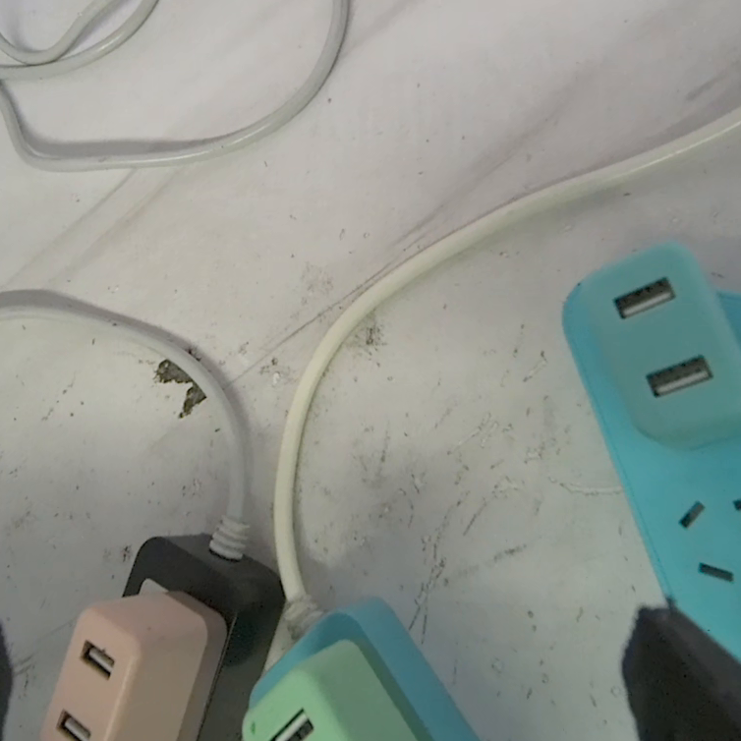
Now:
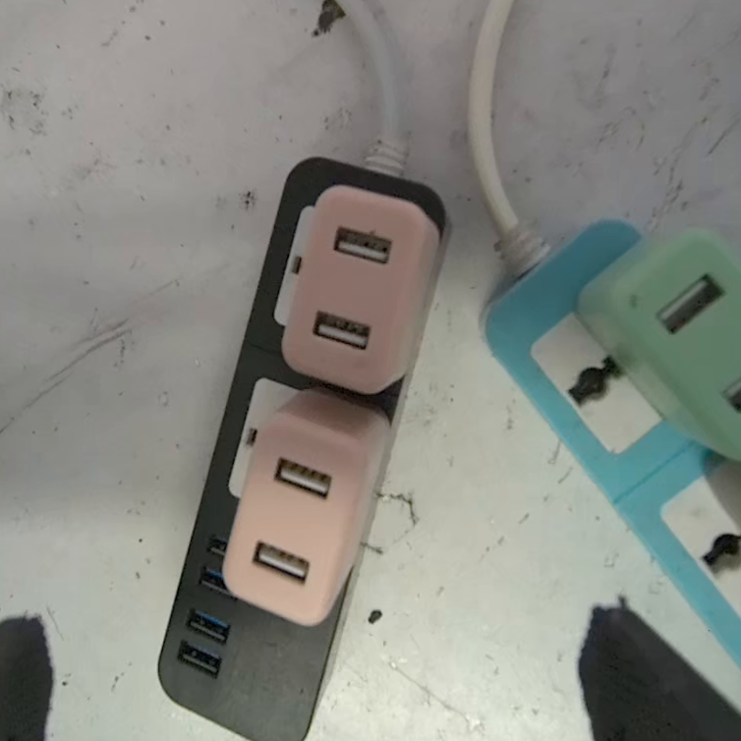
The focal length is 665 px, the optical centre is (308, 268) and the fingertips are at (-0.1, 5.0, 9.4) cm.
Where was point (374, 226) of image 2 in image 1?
[107, 644]
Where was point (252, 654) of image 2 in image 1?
out of view
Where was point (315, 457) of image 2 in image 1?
out of view
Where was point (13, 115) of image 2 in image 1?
out of view
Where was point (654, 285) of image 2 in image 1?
[267, 715]
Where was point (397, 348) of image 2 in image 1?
out of view
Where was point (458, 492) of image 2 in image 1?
out of view
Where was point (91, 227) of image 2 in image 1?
[18, 569]
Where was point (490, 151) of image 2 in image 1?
[288, 527]
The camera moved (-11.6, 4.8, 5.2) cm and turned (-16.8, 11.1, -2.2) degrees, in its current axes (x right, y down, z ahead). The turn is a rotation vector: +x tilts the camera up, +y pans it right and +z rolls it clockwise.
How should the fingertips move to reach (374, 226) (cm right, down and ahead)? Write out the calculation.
Match in image 1: (107, 644)
Lens distortion: small
With the camera's turn undone = (107, 644) rotated by (16.8, -11.1, 2.2) degrees = (-23, 426)
Parallax in x = -23 - 374 = -397 px
Pixels from centre = -23 - 308 = -331 px
Depth = (focal length * move right - pixels from centre * move ahead) / parallax = (665 * (-11.6) - (-331) * 5.2) / (-397) = (-7714 - (-1721.2)) / (-397) = -5992.8 / (-397) = 15.1 cm
Right of the camera = (x - centre x) * depth / focal length = (374 - 308) * 15.1 / 665 = 1.5 cm
Down from the camera = (y - centre y) * depth / focal length = (226 - 268) * 15.1 / 665 = -1.0 cm
From the fingertips = (right, down, depth) - fingertips = (1.5, -1.0, 15.1) - (-0.1, 5.0, 9.4) = (1.6, -6.0, 5.7) cm
Is that point where the fingertips would close? no
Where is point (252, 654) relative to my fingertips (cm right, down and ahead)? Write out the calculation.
Match in image 1: out of view, so can't triangulate
Depth ≈ 19.4 cm
Right of the camera ≈ -1.6 cm
Down from the camera ≈ 10.6 cm
From the fingertips = (right, down, depth) - fingertips = (-1.6, 10.6, 19.4) - (-0.1, 5.0, 9.4) = (-1.5, 5.6, 10.0) cm
Is that point where the fingertips would close? no
